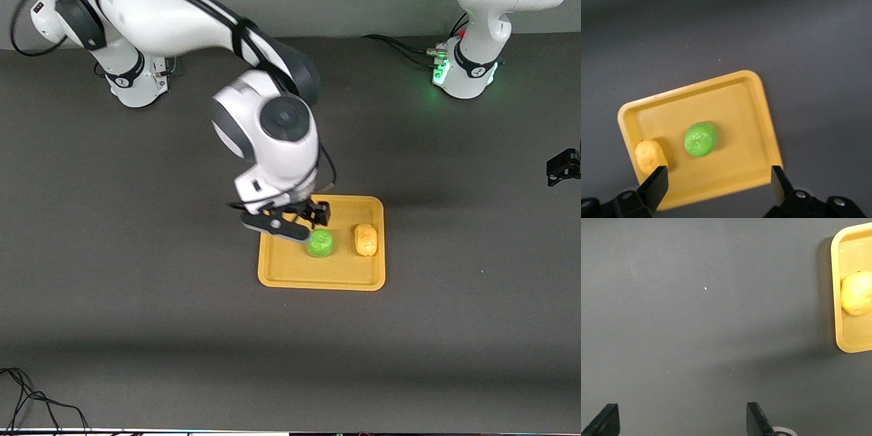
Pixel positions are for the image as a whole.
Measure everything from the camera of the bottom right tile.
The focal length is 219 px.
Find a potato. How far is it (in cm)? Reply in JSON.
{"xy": [858, 293], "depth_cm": 43.4}
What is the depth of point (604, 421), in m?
0.128
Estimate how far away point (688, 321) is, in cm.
51.0
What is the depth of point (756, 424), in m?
0.122
